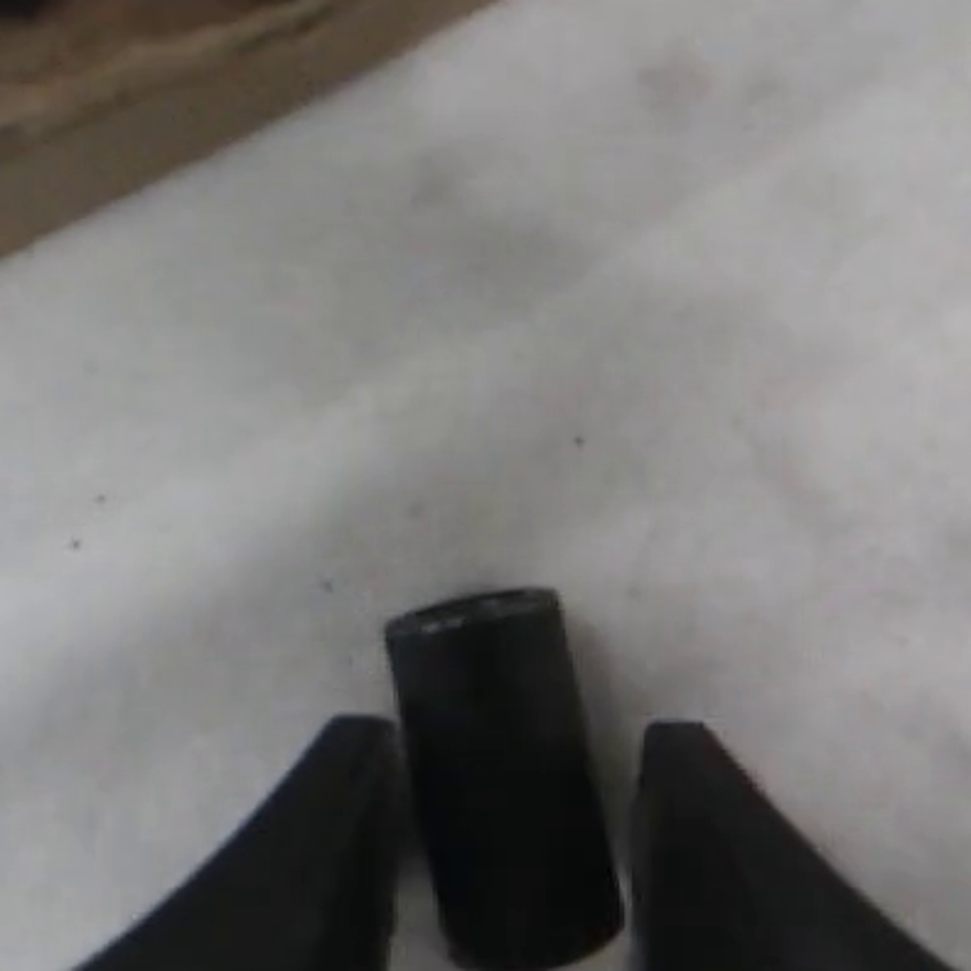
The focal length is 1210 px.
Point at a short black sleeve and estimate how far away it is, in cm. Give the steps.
Pixel: (507, 778)
Edges: (411, 801), (592, 766)
Span in the image = sqrt((592 - 411)^2 + (801 - 766)^2) = 184 px
Physical span: about 1.7 cm
Distance = focal length * physical span / span in the image = 1210 * 1.7 / 184 = 11.2 cm
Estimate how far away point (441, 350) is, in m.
0.122
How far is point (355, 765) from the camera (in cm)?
10.2
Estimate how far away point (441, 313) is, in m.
0.122
